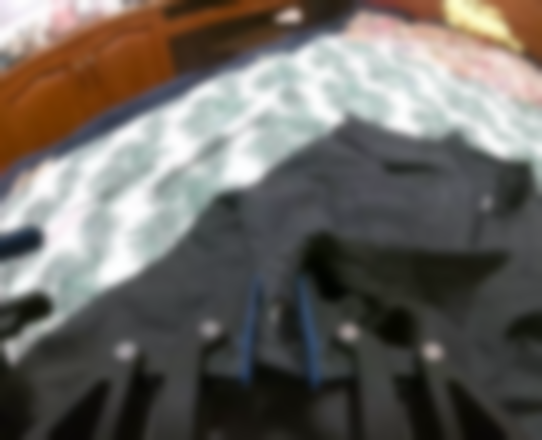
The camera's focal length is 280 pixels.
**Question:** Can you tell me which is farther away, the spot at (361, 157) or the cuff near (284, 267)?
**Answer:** spot at (361, 157)

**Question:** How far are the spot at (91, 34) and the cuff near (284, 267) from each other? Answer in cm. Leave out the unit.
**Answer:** 112.0

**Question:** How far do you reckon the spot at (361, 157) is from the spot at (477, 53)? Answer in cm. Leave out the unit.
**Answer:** 113.4

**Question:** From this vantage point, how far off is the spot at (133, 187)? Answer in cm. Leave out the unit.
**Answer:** 35.6

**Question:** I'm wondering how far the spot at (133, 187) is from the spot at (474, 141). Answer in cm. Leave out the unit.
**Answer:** 57.8

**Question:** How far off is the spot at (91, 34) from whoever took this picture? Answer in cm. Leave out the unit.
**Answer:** 68.1

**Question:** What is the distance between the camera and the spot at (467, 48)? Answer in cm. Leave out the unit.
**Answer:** 82.4

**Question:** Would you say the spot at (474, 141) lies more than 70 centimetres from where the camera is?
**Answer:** No

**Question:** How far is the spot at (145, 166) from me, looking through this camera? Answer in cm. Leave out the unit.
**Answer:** 36.8

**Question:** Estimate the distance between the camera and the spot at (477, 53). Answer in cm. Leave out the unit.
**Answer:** 78.8

